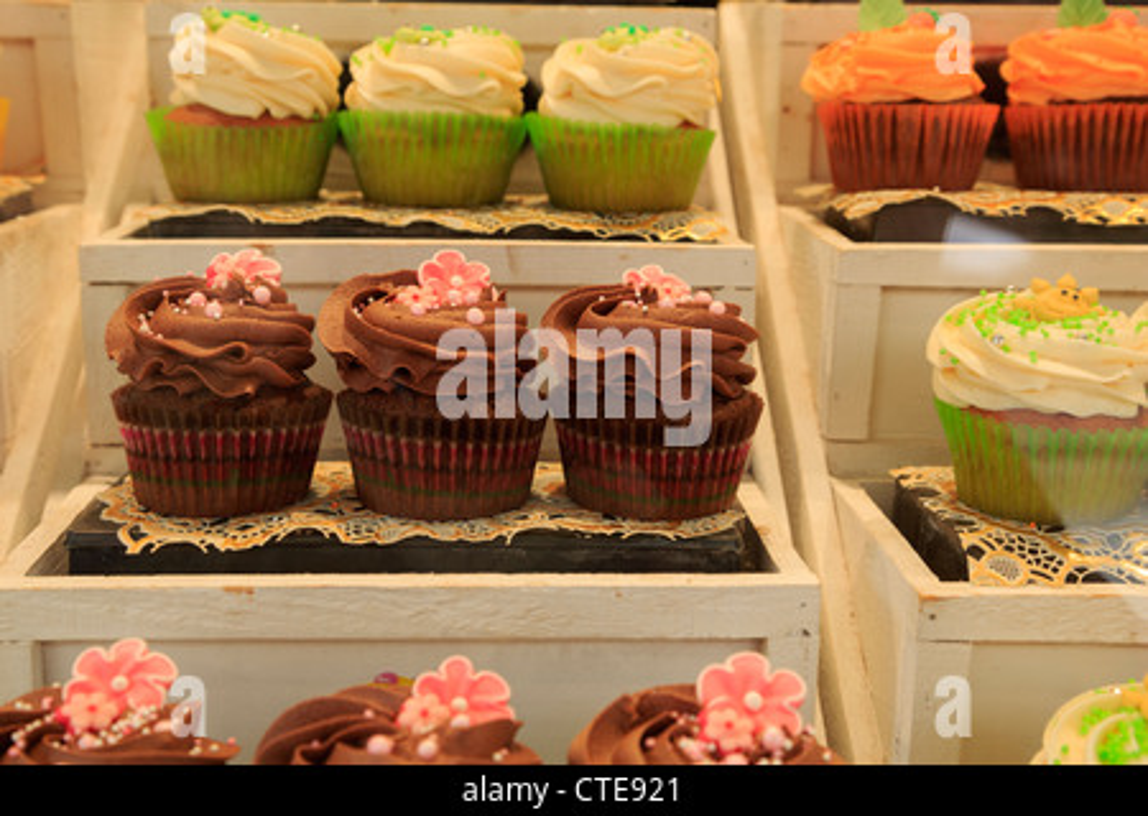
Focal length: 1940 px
(1) Can you tell me whether the cupcake with green sugar sprinkles at (246, 110) or the dark brown cupcake wrapper at (437, 460) is closer to the camera? Answer in a sentence.
Solution: The closer one is the dark brown cupcake wrapper.
(2) Work out how long the gold lace doily at (381, 529) is. Tell me briefly.
Solution: Roughly 0.208 m.
(3) For a 0.035 m opening, is the cupcake with green sugar sprinkles at (246, 110) narrow enough? Reply YES or NO.
Solution: NO
(4) How wide is the green frosted cupcake in crate at (626, 121), so I know how far to open the claw? Answer in a sentence.
Solution: I'd put it at 0.072 m.
(5) The gold lace doily at (381, 529) is how far from the camera? Answer in a sentence.
Solution: Its depth is about 0.628 m.
